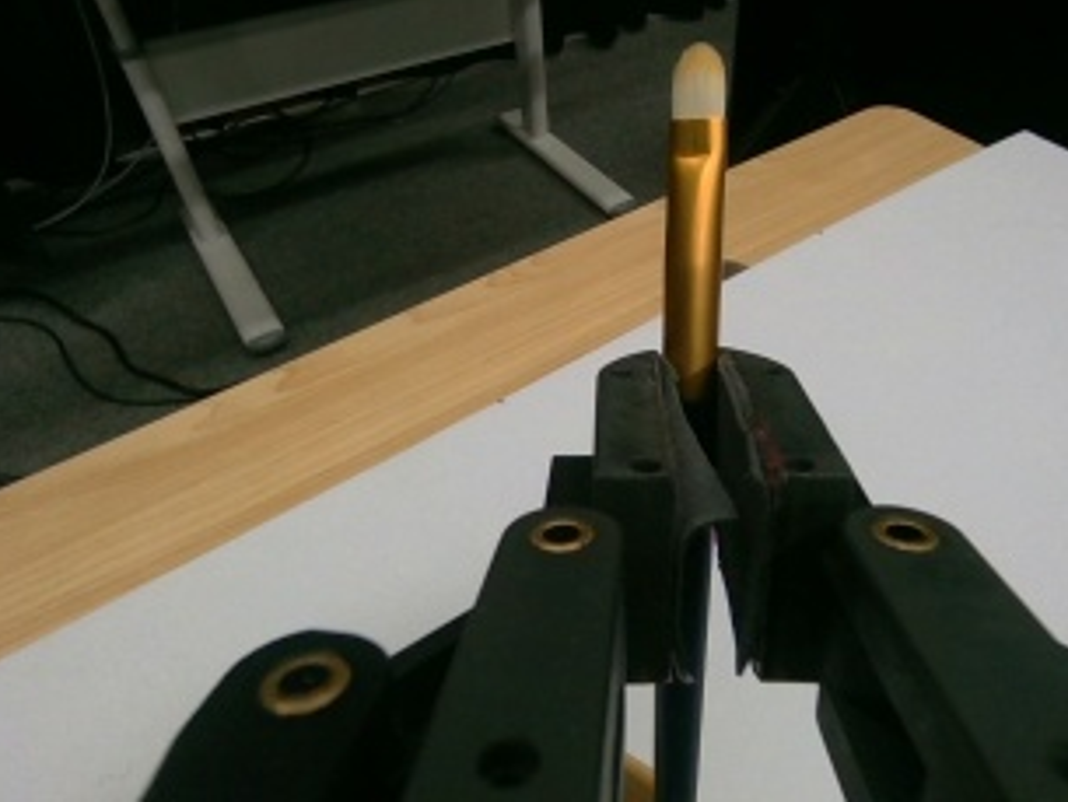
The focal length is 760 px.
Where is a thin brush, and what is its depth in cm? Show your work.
Pixel: (695, 243)
Endpoints: (688, 401), (702, 44)
Size in pixels = √((702 − 688)² + (401 − 44)²) = 357 px
Actual size ≈ 4.8 cm
Distance from the camera = focal length × actual size / size in pixels = 760 × 4.8 / 357 = 10.2 cm
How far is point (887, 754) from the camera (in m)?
0.07
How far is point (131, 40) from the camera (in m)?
1.22
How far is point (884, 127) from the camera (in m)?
0.52
